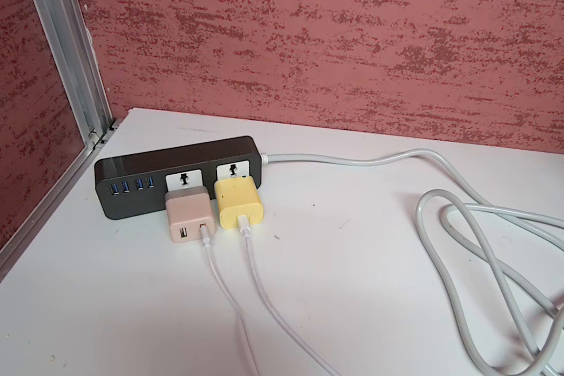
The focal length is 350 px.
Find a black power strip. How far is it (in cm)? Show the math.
Pixel: (136, 178)
Edge pixels: (96, 191), (261, 164)
Size in pixels = √((261 − 96)² + (191 − 164)²) = 167 px
Actual size ≈ 15.6 cm
Depth = focal length × actual size / size in pixels = 350 × 15.6 / 167 = 32.7 cm
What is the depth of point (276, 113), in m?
0.488
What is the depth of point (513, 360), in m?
0.278
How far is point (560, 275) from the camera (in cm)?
34.3
